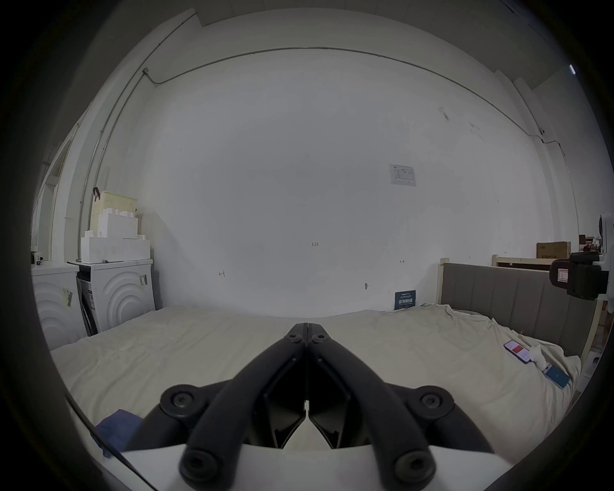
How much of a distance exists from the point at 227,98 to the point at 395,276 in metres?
2.058

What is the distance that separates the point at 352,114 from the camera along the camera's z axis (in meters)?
1.178

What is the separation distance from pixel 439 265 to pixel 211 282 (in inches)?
65.66

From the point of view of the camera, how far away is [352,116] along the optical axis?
117.7cm

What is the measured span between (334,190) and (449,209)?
97.3cm

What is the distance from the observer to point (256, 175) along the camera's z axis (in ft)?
3.839

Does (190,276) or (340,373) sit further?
(190,276)

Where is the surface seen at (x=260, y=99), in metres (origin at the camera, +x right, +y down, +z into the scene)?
(-0.402, -1.257, 1.186)

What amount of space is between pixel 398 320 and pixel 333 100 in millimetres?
1682

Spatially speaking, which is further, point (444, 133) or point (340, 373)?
point (444, 133)

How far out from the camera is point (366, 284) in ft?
3.763

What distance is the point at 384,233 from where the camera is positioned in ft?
3.795

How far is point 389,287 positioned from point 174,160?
199.4cm

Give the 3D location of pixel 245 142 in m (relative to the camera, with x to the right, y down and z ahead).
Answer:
(-0.469, -0.786, 1.177)

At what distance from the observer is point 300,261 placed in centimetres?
115.2

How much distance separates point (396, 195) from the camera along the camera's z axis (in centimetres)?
116.3

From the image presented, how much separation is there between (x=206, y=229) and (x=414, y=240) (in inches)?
58.63

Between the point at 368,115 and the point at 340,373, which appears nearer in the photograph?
the point at 340,373

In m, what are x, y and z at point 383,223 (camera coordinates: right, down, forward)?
(0.515, -0.152, 1.159)

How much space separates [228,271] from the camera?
1.154m

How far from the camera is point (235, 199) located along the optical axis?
1168 millimetres
